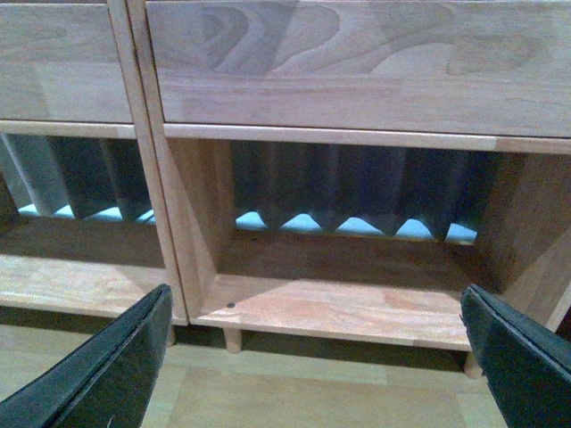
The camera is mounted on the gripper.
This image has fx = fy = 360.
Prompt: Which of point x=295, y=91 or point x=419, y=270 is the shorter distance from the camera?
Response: Point x=295, y=91

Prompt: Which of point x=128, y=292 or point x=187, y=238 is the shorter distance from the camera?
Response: Point x=187, y=238

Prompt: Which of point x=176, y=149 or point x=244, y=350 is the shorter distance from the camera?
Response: Point x=176, y=149

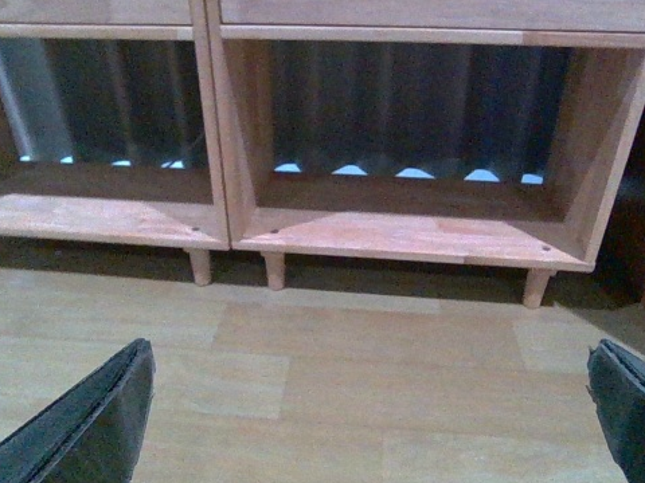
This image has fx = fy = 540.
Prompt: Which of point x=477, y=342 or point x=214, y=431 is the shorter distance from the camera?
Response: Point x=214, y=431

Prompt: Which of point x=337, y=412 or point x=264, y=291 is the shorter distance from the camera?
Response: Point x=337, y=412

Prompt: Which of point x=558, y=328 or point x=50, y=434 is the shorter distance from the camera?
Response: Point x=50, y=434

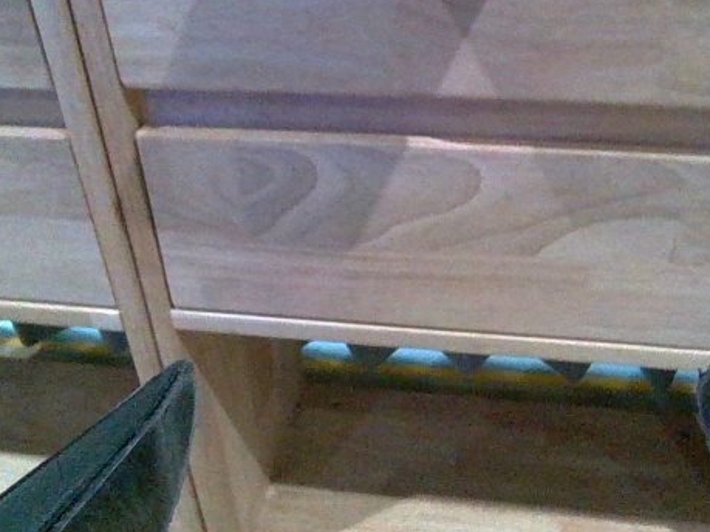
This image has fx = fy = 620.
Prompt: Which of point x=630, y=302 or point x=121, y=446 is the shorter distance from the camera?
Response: Point x=121, y=446

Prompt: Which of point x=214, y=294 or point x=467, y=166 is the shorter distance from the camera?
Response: Point x=467, y=166

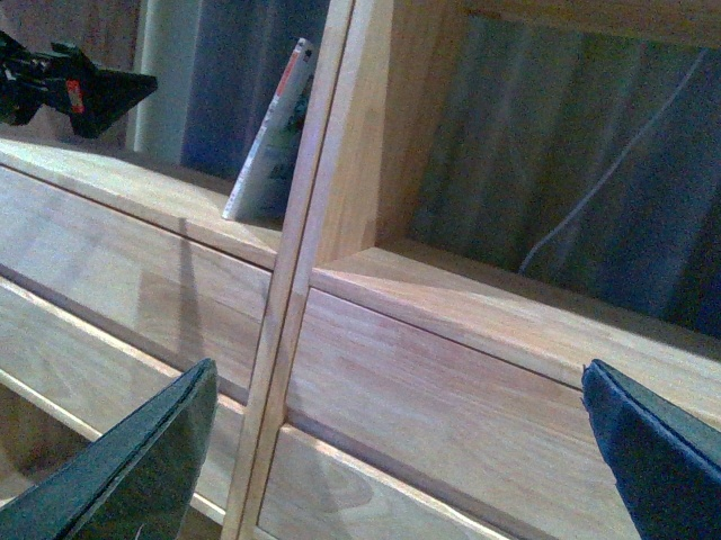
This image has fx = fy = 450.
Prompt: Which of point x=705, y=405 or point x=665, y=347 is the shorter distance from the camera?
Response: Point x=705, y=405

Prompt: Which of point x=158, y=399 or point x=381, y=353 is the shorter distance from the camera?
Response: Point x=158, y=399

